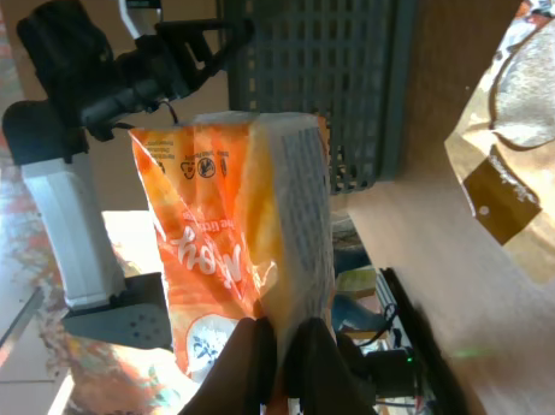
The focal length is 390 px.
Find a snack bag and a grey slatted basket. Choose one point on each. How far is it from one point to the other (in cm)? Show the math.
Snack bag: at (232, 169), depth ≈ 9.3 cm
Grey slatted basket: at (320, 65), depth ≈ 57.0 cm
Difference across the image ≈ 20.1 cm
Depth difference = 57.0 - 9.3 = 47.7 cm
Straight-line distance = √(difference across the image² + depth difference²) = √(20.1² + 47.7²) = 51.8 cm
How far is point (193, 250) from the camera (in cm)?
10.8
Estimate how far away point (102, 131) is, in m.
0.427
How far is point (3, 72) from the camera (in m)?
2.378
